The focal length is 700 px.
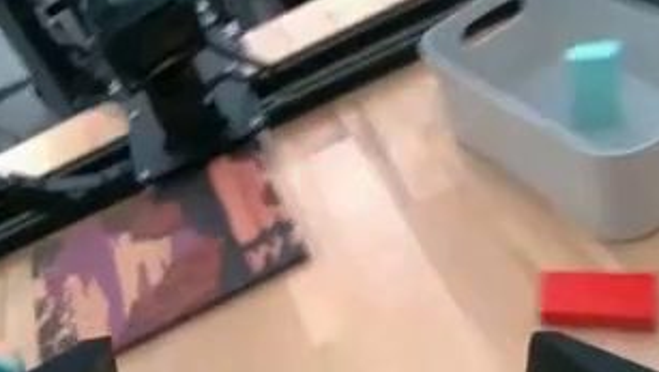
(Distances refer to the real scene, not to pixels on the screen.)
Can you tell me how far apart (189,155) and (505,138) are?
0.27 meters

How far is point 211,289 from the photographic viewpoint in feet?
1.64

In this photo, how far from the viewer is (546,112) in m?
0.54

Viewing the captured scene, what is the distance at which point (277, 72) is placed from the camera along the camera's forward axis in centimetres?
65.6

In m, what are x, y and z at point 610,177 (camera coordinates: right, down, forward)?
(0.151, -0.004, 0.391)

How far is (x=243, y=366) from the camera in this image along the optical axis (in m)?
0.45

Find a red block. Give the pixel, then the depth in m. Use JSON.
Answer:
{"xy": [599, 299], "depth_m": 0.393}

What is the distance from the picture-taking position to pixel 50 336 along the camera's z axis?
51.0 centimetres

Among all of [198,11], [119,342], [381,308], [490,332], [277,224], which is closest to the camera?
[490,332]

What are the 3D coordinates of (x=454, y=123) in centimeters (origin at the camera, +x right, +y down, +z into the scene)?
(9.1, -4.5, 53.2)

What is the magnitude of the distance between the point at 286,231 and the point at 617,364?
43.1 cm

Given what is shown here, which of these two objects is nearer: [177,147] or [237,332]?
[237,332]

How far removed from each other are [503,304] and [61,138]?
1.676 feet

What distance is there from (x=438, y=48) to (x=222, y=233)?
0.21 meters

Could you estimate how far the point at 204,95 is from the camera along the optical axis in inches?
24.16

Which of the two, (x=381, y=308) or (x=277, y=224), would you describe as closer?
(x=381, y=308)

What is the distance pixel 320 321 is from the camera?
45.6 centimetres

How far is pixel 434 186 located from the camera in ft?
1.70
